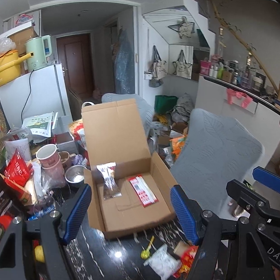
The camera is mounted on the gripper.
What gripper opening do I need for the red flat packet seen at (143, 193)?
(a) 5.2 cm (b) 3.7 cm (c) 7.3 cm (d) 2.6 cm
a
Ranking the metal bowl seen at (75, 175) and the white fridge seen at (32, 95) by distance from the camera, which comes out farther?
(a) the metal bowl (b) the white fridge
b
Do you think the open cardboard box seen at (141, 213) or the white packet seen at (163, 265) is closer to the camera?
(a) the open cardboard box (b) the white packet
b
From where this photo was taken, how far away is the yellow candy seen at (146, 253)?
(a) 30.6 cm (b) 55.1 cm (c) 99.1 cm
a
